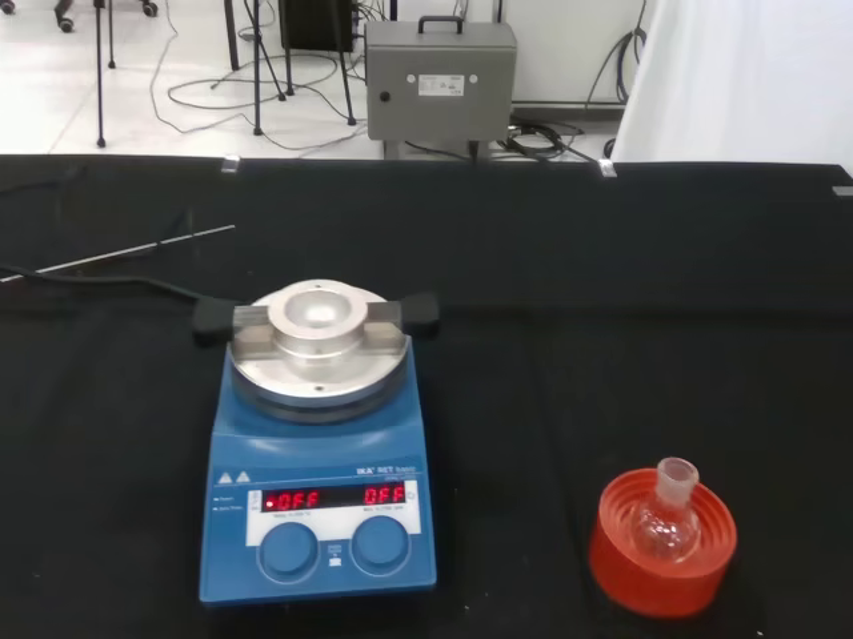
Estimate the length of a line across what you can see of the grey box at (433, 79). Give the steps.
True span: about 39.8 cm
Edge pixels: (368, 79), (512, 79)
Span in pixels = 512 - 368 = 144 px
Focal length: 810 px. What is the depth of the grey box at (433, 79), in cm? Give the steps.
Depth = focal length * true span / span in pixels = 810 * 39.8 / 144 = 223.9 cm
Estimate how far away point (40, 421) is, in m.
0.687
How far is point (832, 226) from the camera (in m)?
0.996
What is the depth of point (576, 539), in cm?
61.6
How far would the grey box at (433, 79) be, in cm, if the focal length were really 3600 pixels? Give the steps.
Depth = focal length * true span / span in pixels = 3600 * 39.8 / 144 = 995.0 cm
